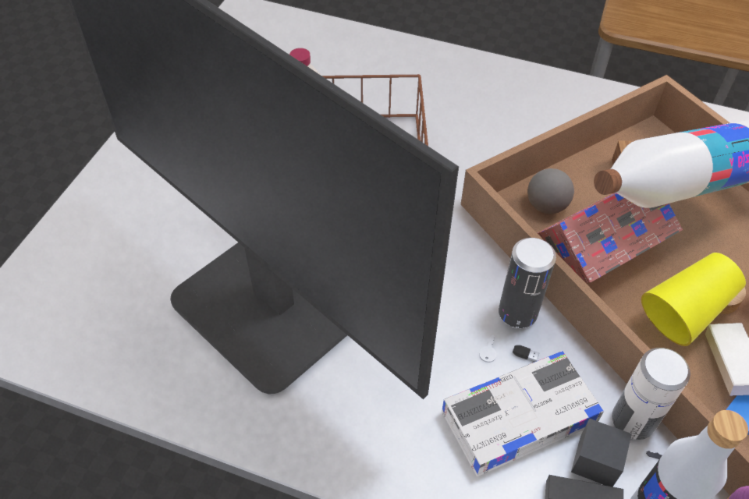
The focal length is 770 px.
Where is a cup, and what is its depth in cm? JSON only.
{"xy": [693, 298], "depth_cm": 95.0}
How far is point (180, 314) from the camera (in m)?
1.025
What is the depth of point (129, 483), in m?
1.626
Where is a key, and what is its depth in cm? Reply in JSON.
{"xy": [488, 352], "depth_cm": 99.6}
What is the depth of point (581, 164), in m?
1.207
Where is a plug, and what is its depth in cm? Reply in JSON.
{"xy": [525, 352], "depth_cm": 99.0}
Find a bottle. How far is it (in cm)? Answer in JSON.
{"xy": [696, 461], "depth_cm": 72.8}
